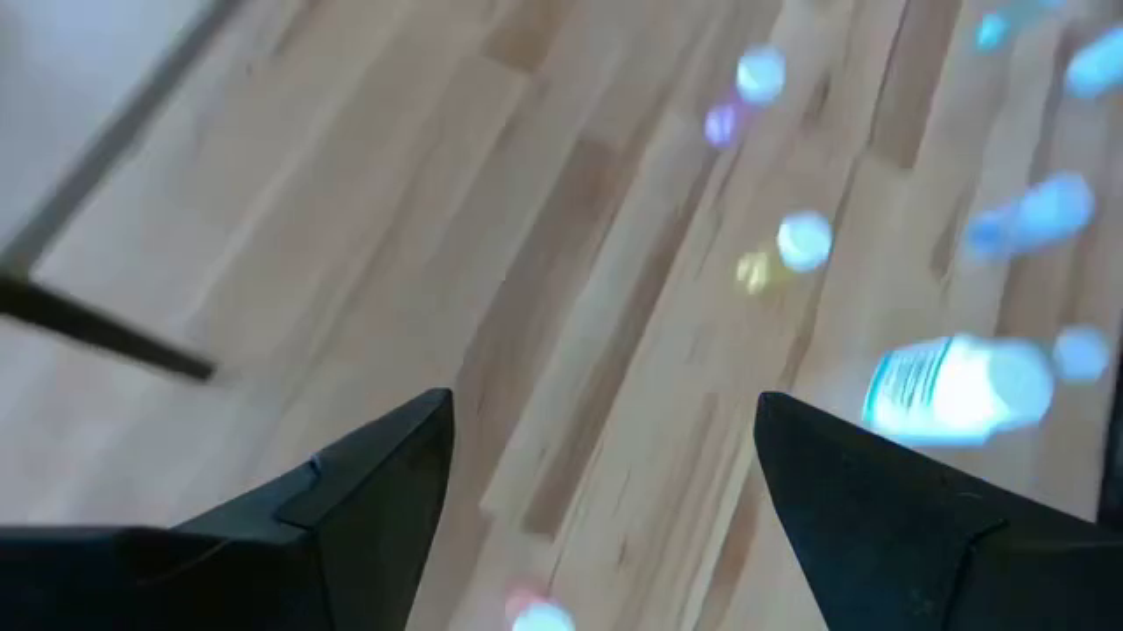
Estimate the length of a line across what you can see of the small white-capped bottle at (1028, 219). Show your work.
Physical size ≈ 3.2 cm
Edge pixels: (1019, 201), (1042, 246)
Size in the image = √((1042 - 1019)² + (246 - 201)²) = 51 px
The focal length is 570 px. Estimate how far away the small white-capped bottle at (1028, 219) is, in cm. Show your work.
Depth = focal length · physical size / size in the image = 570 · 3.2 / 51 = 35.8 cm
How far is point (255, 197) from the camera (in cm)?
31.6
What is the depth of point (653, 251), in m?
0.351
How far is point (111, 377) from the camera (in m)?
0.283
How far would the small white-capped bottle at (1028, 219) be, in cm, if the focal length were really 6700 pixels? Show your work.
Depth = focal length · physical size / size in the image = 6700 · 3.2 / 51 = 420.4 cm
